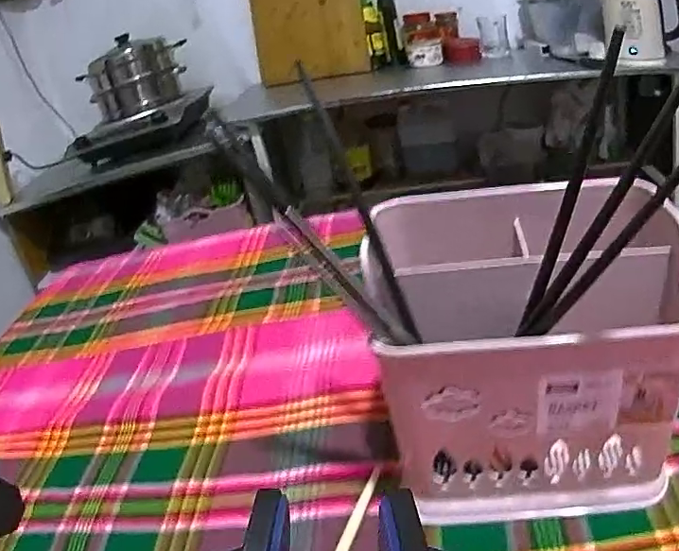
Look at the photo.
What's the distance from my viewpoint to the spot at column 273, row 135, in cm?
146.3 cm

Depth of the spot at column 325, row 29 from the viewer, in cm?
154.4 cm

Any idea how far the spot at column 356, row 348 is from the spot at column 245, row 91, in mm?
1399 mm

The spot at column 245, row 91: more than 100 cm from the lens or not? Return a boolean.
true

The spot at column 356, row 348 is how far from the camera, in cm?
43.4 cm

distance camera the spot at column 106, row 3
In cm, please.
158.4 cm

